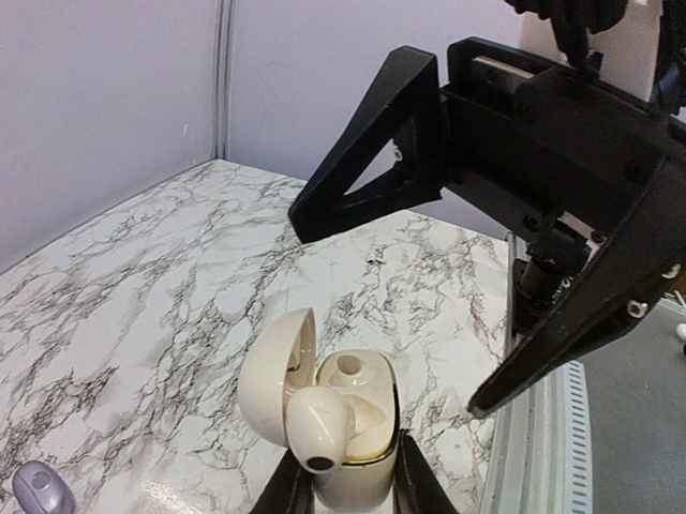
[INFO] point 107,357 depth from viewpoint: 33.0 cm
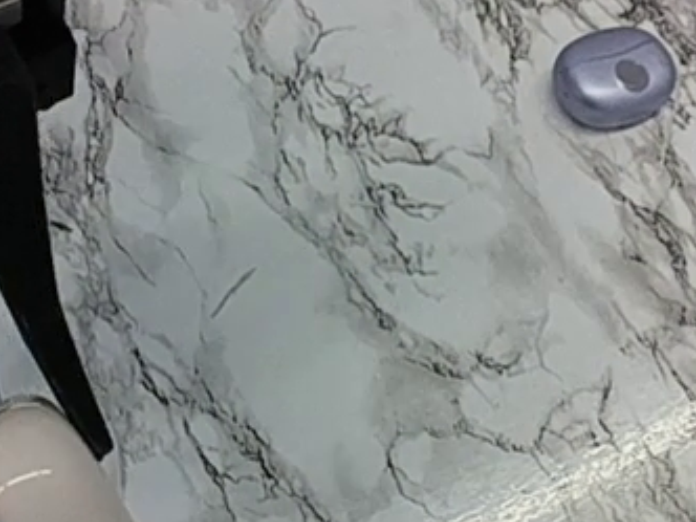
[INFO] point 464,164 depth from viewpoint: 33.3 cm
